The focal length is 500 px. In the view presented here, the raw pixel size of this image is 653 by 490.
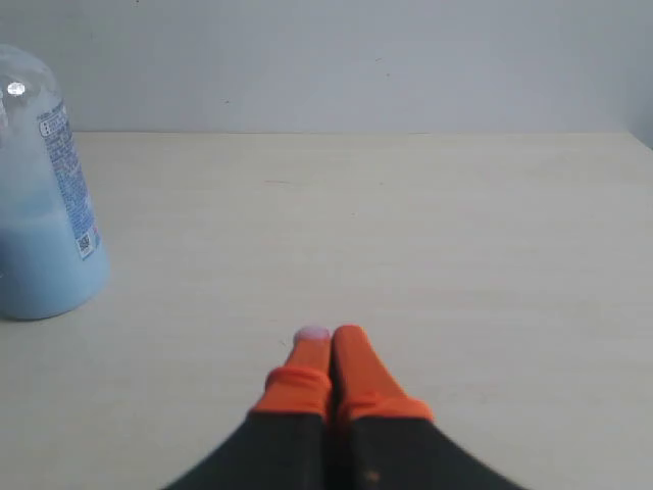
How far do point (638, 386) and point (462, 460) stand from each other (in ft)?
1.128

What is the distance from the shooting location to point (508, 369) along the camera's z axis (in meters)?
0.353

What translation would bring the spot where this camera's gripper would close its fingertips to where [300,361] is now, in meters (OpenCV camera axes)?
(-0.006, -0.007, -0.022)

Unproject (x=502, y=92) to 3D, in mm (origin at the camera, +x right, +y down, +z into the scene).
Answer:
(237, -176, 672)

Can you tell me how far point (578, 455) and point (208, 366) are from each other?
9.41 inches

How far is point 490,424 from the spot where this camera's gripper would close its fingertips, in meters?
0.238

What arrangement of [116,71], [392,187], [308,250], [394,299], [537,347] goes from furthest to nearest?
[116,71] > [392,187] > [308,250] > [394,299] > [537,347]

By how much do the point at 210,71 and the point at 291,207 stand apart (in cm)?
24.7

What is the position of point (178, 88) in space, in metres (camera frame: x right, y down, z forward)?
(-0.194, -0.182, 0.673)

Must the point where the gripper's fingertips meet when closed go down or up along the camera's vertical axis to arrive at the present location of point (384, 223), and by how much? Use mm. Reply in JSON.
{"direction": "up", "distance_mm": 36}

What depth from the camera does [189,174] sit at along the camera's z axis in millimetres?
604

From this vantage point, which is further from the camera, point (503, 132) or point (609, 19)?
point (503, 132)

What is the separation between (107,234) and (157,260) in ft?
0.243

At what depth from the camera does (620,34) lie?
2.056 feet

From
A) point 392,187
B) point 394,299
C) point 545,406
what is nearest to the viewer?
point 545,406

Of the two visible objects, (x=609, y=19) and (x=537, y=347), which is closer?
(x=537, y=347)

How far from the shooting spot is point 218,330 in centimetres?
38.3

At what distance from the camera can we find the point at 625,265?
454mm

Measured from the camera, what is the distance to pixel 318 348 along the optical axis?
0.103m

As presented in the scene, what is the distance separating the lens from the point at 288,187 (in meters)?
0.574

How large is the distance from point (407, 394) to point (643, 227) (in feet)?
1.095

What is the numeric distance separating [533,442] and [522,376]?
51 millimetres

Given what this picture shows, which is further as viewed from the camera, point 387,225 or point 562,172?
point 562,172

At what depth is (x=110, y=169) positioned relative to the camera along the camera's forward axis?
610 mm

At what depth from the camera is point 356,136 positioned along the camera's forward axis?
2.278 feet

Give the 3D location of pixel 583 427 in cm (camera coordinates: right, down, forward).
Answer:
(16.1, 12.5, 31.5)

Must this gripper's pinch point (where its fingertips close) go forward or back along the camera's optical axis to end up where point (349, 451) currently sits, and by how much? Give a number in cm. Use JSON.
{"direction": "back", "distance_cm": 3.9}
